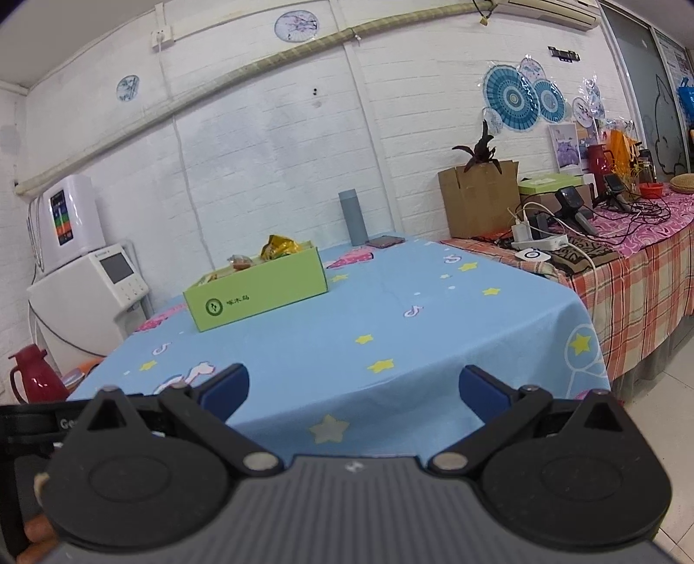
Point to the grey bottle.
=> (352, 216)
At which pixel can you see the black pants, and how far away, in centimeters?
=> No black pants visible.
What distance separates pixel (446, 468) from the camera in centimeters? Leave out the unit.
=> 5.5
